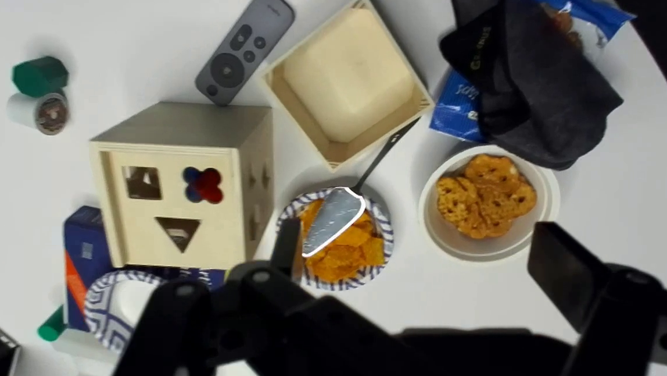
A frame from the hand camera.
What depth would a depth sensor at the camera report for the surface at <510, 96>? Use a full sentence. The camera sees the surface at <510, 96> at a depth of 0.443 m.
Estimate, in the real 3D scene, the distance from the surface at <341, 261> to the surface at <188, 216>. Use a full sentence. The straight-line distance between the surface at <341, 261> and the surface at <188, 216> is 0.222 m.
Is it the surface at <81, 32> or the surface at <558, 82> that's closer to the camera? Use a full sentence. Of the surface at <81, 32> and the surface at <558, 82>, the one in front from the camera's view is the surface at <558, 82>.
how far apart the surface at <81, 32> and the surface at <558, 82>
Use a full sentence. The vector from the surface at <81, 32> to the surface at <558, 82> has a length of 0.517 m.
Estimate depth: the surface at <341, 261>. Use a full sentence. The surface at <341, 261> appears at a camera distance of 0.569 m.
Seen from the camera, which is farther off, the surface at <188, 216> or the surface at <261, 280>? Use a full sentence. In terms of distance to the camera, between the surface at <188, 216> and the surface at <261, 280> the larger belongs to the surface at <188, 216>.
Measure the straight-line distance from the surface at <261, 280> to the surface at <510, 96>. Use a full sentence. Measured in 3D, the distance from the surface at <261, 280> to the surface at <510, 96> is 0.405 m.
